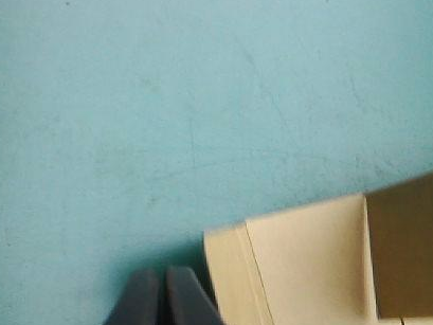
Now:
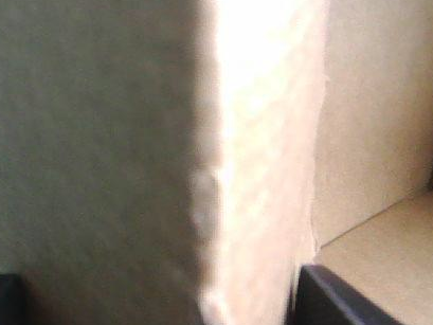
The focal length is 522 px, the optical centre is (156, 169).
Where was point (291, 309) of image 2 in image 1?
on the gripper
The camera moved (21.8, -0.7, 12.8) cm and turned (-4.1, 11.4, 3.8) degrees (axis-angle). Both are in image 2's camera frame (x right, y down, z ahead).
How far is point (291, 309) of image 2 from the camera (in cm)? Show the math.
Match in image 1: it moves with the camera, so can't triangulate
Estimated depth: about 11.1 cm
